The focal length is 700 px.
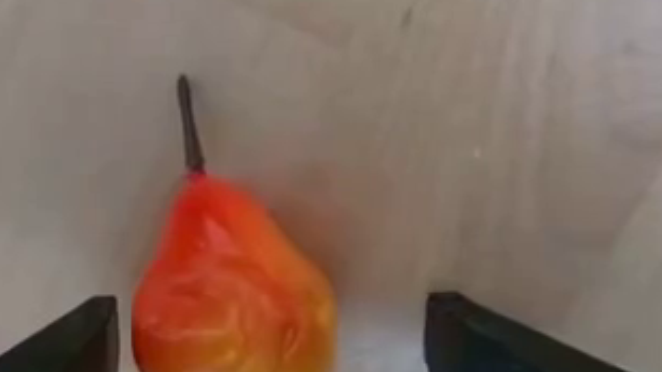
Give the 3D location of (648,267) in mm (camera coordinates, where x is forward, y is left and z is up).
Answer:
(103, -42, -11)

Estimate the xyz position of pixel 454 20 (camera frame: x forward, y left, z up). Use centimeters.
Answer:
(9.8, -1.6, 2.2)

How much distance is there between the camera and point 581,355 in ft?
0.285

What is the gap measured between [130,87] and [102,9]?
12 millimetres

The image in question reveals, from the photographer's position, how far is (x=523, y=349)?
0.287 ft

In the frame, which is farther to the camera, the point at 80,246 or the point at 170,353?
the point at 80,246

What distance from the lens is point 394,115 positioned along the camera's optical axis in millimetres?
102

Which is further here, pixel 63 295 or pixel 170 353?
pixel 63 295

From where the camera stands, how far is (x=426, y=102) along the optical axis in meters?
0.101

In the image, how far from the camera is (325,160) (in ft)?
0.342

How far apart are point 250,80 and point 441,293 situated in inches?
1.67

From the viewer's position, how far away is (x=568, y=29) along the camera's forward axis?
0.097m

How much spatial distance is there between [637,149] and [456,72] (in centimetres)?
2.5

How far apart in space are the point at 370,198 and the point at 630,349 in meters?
0.042

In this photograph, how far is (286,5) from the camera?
100mm

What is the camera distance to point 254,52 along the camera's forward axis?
10.2 centimetres

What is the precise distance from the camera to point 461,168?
0.337ft

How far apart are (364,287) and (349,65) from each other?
3.3 centimetres

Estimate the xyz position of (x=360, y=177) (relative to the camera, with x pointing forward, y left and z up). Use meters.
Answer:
(0.104, -0.004, 0.001)

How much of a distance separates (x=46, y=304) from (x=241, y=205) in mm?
44
